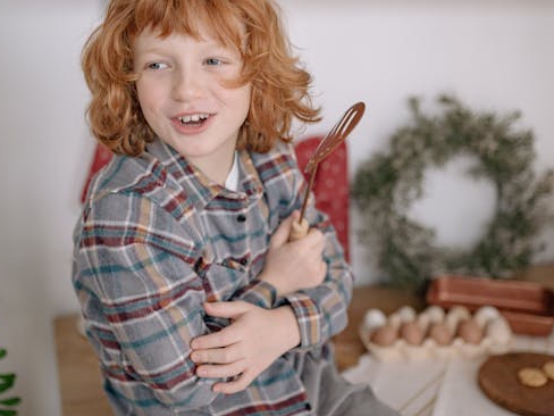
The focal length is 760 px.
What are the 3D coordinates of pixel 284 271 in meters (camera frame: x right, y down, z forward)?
(0.01, 0.09, 1.05)

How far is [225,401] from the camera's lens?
990mm

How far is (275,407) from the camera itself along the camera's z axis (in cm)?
101

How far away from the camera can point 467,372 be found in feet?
4.27

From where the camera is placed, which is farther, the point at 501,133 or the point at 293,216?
the point at 501,133

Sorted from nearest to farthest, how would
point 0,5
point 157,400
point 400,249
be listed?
point 157,400 → point 0,5 → point 400,249

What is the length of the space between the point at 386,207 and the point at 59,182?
0.67m

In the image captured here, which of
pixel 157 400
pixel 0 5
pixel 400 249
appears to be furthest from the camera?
pixel 400 249

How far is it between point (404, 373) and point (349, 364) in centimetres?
10

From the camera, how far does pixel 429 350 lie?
1350 millimetres

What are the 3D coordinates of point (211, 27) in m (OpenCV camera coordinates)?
(-0.08, -0.22, 0.91)

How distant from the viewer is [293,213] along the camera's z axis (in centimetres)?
112

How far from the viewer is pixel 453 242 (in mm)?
1770

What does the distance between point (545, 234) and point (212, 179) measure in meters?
1.08

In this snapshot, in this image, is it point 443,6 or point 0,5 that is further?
point 443,6

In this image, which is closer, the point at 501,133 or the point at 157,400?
the point at 157,400

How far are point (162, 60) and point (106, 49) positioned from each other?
0.26 ft

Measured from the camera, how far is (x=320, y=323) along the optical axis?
3.42ft

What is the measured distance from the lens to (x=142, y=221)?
92cm

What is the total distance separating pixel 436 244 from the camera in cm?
173

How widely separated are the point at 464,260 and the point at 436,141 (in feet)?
0.87

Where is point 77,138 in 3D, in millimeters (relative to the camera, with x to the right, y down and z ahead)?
(-387, -136, 1464)

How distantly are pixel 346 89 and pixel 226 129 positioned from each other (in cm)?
68
